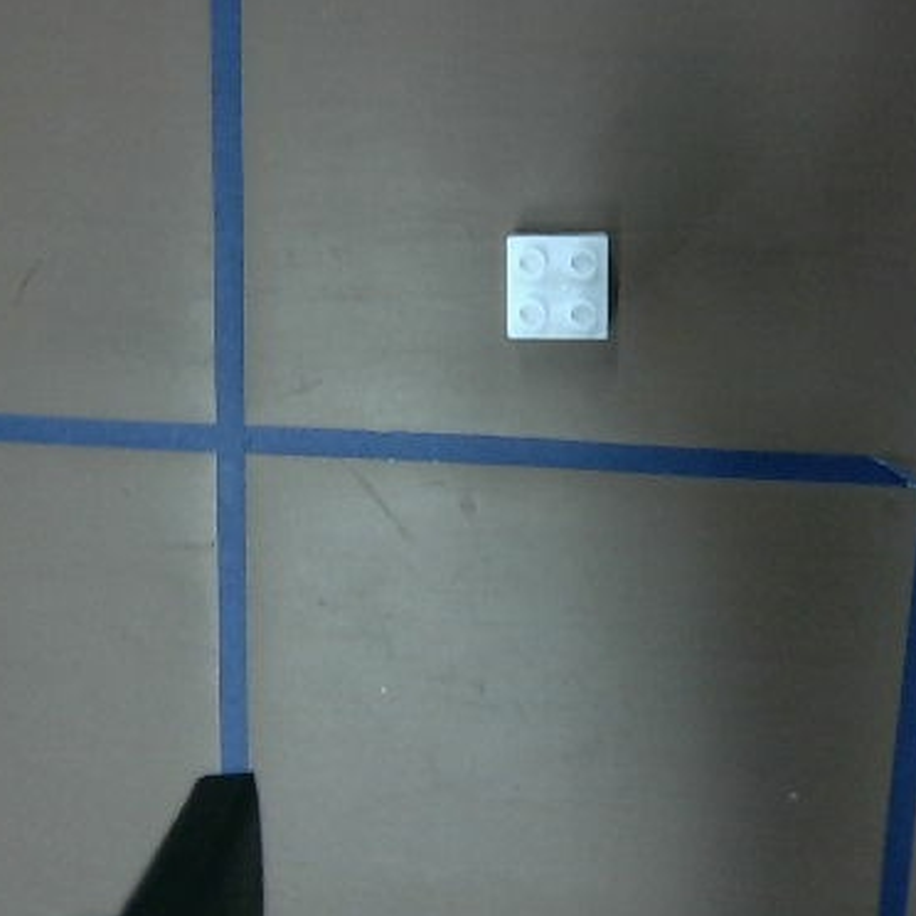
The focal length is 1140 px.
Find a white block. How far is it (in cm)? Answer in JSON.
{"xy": [555, 269], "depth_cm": 35.8}
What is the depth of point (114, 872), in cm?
42.9
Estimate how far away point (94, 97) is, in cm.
37.5
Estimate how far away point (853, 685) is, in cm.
39.7
